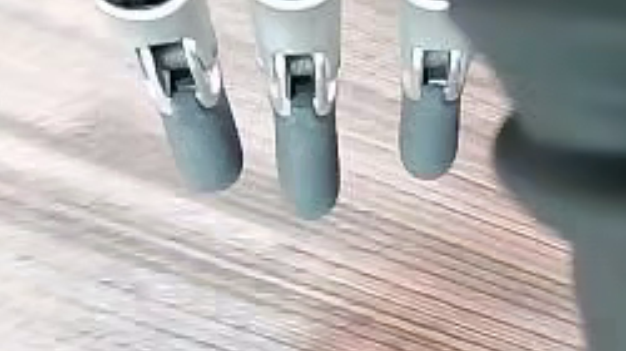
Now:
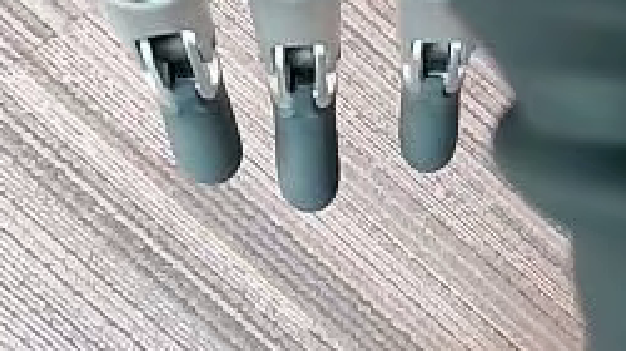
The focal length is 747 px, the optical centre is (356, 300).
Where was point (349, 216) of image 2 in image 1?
hidden
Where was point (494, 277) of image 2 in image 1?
hidden
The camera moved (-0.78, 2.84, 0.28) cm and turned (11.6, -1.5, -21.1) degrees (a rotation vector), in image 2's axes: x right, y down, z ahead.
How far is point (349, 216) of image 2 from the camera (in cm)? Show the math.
In image 1: hidden, so can't triangulate
Depth by eye: about 52.7 cm
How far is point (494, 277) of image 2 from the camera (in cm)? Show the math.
In image 1: hidden, so can't triangulate
Depth by eye: about 53.1 cm
